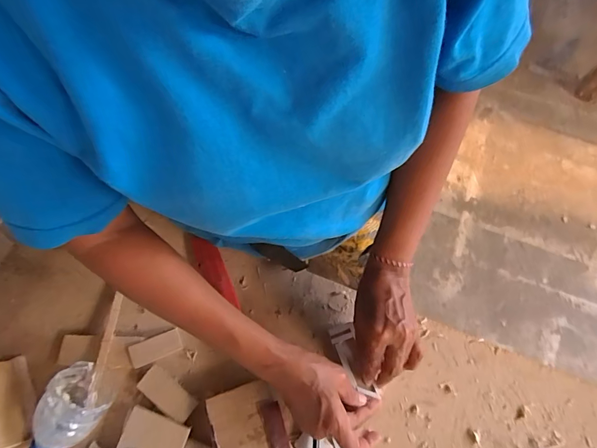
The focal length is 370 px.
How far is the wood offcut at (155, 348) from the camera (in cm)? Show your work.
Opposite edges: (130, 358), (181, 338)
True size ≈ 6.7 cm
Size in pixels = √((181 - 130)² + (358 - 338)²) = 55 px
Distance = focal length × true size / size in pixels = 370 × 6.7 / 55 = 45.1 cm
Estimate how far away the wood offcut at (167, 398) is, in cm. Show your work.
Opposite edges: (145, 373), (189, 415)
True size ≈ 7.0 cm
Size in pixels = √((189 - 145)² + (415 - 373)²) = 61 px
Distance = focal length × true size / size in pixels = 370 × 7.0 / 61 = 42.5 cm
